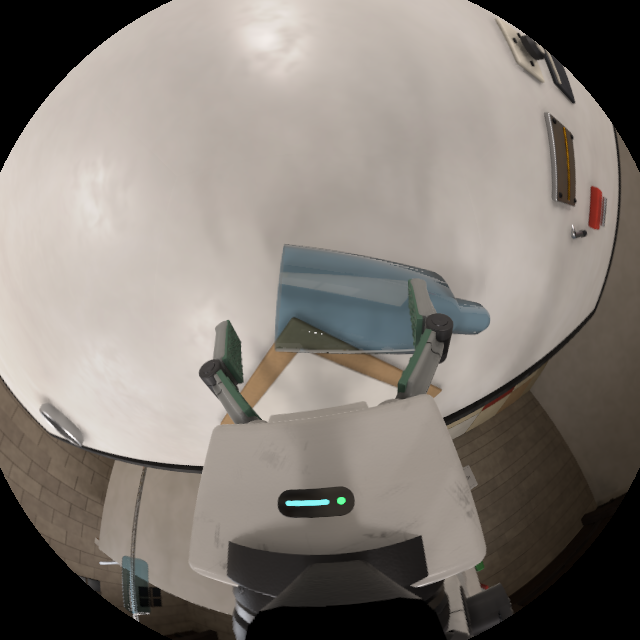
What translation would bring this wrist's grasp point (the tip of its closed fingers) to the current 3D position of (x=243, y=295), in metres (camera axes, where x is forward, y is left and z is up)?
(0.058, 0.081, 0.020)

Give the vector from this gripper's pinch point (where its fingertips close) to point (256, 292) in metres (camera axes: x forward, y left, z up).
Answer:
(0.059, 0.066, 0.023)

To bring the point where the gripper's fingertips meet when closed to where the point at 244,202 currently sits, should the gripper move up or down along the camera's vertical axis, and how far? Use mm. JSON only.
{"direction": "up", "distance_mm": 102}

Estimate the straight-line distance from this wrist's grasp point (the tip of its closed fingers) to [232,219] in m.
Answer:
0.120

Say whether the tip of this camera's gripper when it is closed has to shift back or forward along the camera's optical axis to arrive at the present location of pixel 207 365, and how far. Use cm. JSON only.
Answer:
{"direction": "back", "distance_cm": 4.6}

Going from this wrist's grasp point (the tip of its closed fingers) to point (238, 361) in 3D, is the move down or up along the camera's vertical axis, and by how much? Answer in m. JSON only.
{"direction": "down", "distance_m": 0.035}

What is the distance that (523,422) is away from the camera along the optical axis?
9.617 feet

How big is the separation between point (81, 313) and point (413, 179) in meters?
0.485

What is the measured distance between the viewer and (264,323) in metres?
0.239

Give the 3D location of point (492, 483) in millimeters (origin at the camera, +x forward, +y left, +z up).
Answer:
(2281, -3411, -3233)

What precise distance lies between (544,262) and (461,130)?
1.105 feet

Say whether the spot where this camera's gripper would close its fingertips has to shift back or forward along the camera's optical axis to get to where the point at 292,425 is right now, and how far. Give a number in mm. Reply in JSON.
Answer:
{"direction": "back", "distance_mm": 100}

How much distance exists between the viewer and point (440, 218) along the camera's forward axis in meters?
0.195

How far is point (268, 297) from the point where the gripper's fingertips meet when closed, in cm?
8.6

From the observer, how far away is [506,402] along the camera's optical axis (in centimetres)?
317.0

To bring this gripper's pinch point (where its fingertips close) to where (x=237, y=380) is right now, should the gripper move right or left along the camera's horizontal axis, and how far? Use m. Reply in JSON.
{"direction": "left", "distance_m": 0.053}

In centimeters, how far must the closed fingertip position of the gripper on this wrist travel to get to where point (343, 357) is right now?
13.3

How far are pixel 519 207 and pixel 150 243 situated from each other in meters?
0.491

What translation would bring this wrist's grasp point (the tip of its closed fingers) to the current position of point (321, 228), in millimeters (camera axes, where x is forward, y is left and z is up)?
(32, -2, 82)

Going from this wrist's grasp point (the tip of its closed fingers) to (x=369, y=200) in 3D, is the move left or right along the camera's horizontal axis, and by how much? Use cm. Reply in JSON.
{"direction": "right", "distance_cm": 4.9}
